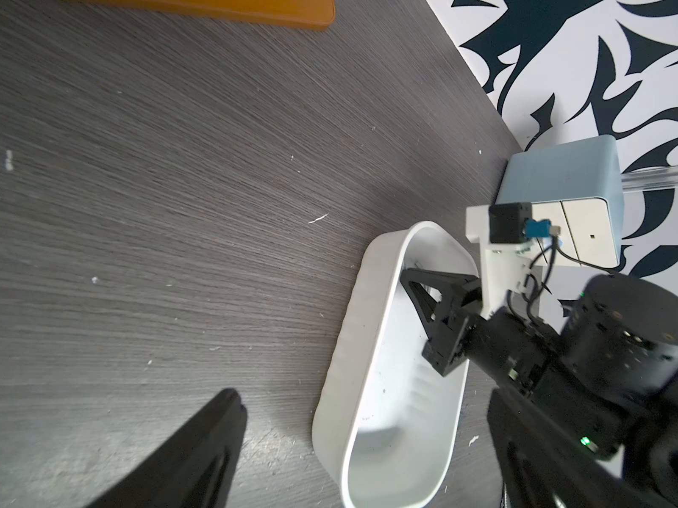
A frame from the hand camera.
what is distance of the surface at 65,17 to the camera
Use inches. 6.5in.
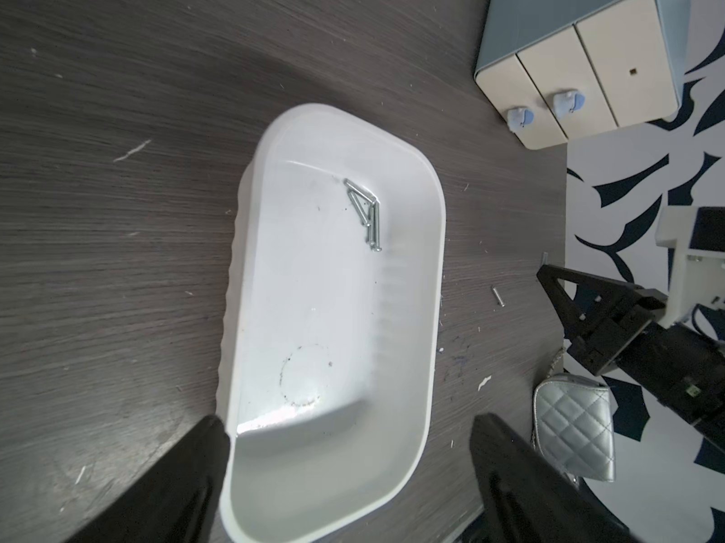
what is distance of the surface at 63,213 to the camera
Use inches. 5.8in.
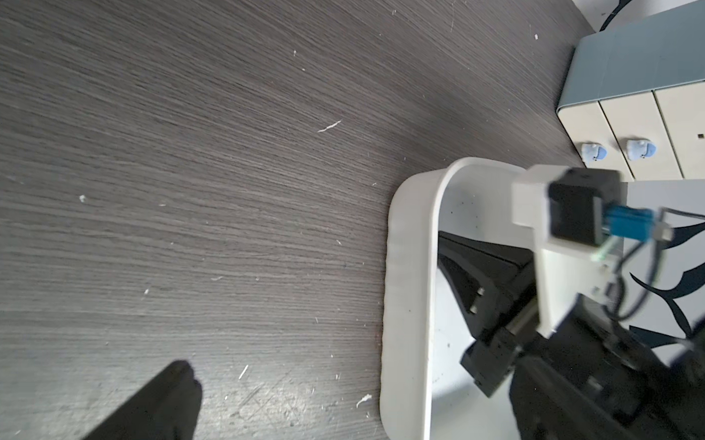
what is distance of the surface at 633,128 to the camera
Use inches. 17.4in.
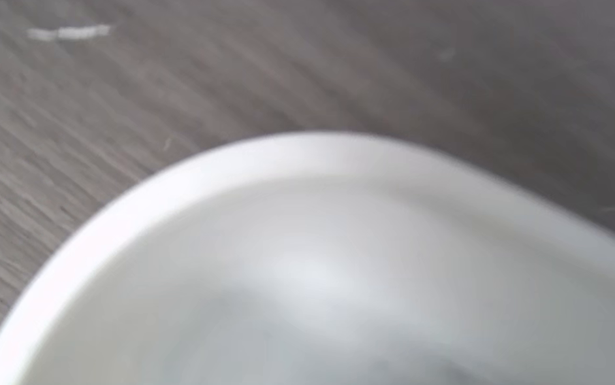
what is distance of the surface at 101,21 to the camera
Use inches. 5.1in.
